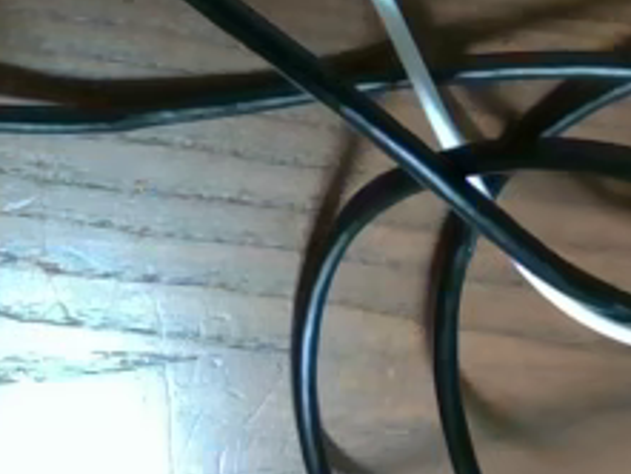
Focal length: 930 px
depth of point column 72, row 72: 14.5 centimetres
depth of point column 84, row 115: 14.6 centimetres
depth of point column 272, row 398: 17.9 centimetres
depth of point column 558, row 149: 16.7 centimetres
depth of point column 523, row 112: 17.1 centimetres
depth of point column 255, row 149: 15.9 centimetres
